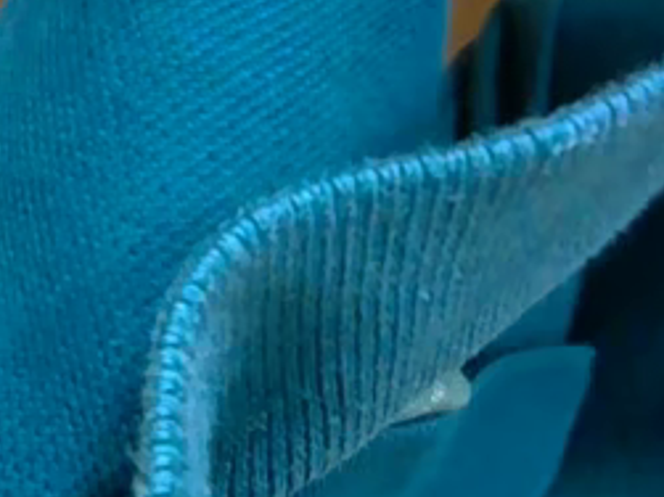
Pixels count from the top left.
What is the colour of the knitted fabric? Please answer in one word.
Blue

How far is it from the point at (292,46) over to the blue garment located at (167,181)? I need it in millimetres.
21 mm.

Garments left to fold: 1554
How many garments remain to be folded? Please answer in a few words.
1554 garments

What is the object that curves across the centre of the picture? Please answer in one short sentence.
It is a ribbed fabric edge finished with stitching.

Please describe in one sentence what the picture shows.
The picture shows a close view of blue knitted fabric with a folded, ribbed edge that is bound by stitching.

